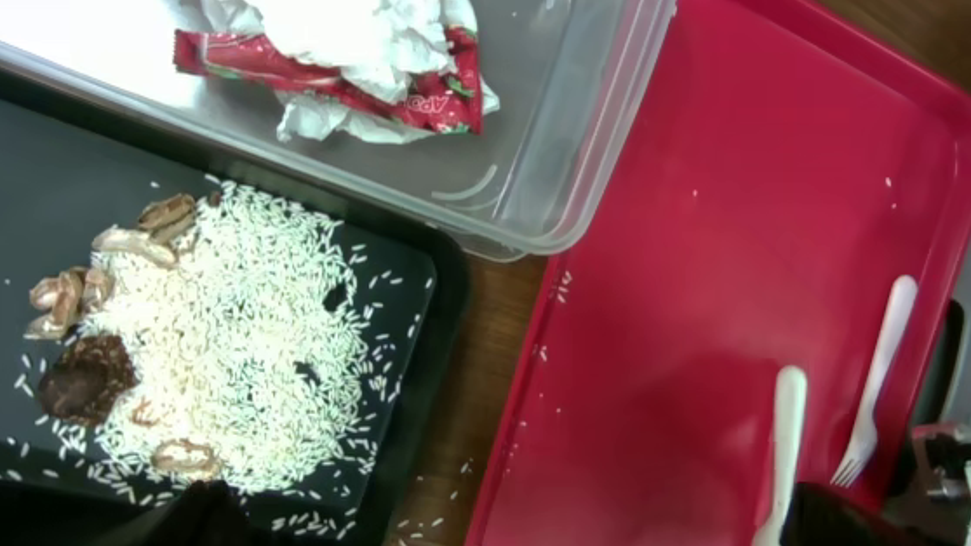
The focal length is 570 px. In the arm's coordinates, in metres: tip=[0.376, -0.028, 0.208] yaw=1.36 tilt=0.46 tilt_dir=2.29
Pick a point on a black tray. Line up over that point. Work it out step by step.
Black tray: pixel (409, 310)
Where the gripper would land: (399, 336)
Error right in the image ≈ 0.005 m
Error up in the image ≈ 0.013 m
Image right, in the arm's axes = (cos(yaw), sin(yaw)) = (cos(1.36), sin(1.36)) = (0.209, 0.978)
Image up, in the arm's axes = (-sin(yaw), cos(yaw)) = (-0.978, 0.209)
Move = error right × image right + error up × image up = 0.005 × (0.209, 0.978) + 0.013 × (-0.978, 0.209) = (-0.012, 0.008) m
New position = tip + move = (0.376, -0.028) + (-0.012, 0.008) = (0.364, -0.020) m
Length of the move = √((-0.012)² + 0.008²) = 0.014 m
Lined up already (within 0.02 m)? 0.014 < 0.02, so yes
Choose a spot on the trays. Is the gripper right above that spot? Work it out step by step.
Trays: pixel (559, 501)
Where the gripper would land: (399, 336)
Error right in the image ≈ 0.095 m
Error up in the image ≈ -0.104 m
Image right, in the arm's axes = (cos(yaw), sin(yaw)) = (cos(1.36), sin(1.36)) = (0.209, 0.978)
Image up, in the arm's axes = (-sin(yaw), cos(yaw)) = (-0.978, 0.209)
Move = error right × image right + error up × image up = 0.095 × (0.209, 0.978) + (-0.104) × (-0.978, 0.209) = (0.122, 0.071) m
New position = tip + move = (0.376, -0.028) + (0.122, 0.071) = (0.498, 0.043) m
Length of the move = √(0.122² + 0.071²) = 0.141 m
Lined up (within 0.02 m)? 0.141 ≥ 0.02, so no
